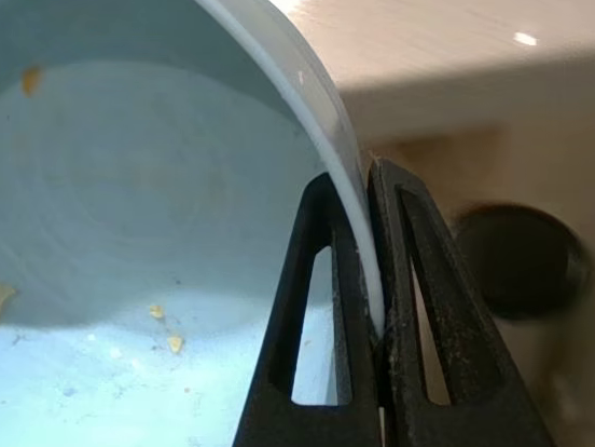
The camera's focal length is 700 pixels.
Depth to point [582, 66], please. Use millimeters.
335mm
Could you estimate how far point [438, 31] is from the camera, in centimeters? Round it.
34cm
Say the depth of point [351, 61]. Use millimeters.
332mm
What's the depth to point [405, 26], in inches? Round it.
14in
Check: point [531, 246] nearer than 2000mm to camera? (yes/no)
yes
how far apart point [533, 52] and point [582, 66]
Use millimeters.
28mm
